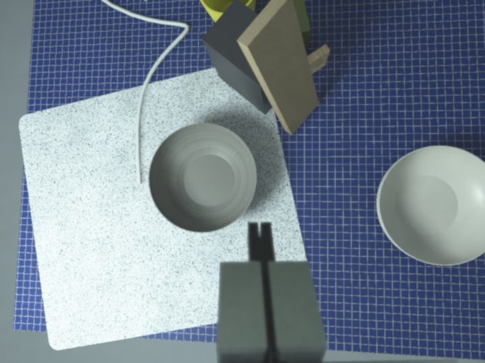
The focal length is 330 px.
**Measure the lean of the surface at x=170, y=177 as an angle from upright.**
~52 deg

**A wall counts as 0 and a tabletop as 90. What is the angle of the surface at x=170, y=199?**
~45 deg

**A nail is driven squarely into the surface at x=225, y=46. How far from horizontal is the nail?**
~90 deg

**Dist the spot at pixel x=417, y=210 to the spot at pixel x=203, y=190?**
~331 mm

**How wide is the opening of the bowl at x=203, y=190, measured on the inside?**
~160 mm

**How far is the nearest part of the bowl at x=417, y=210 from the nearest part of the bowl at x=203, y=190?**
~172 mm

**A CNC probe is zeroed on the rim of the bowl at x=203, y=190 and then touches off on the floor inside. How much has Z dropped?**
~53 mm

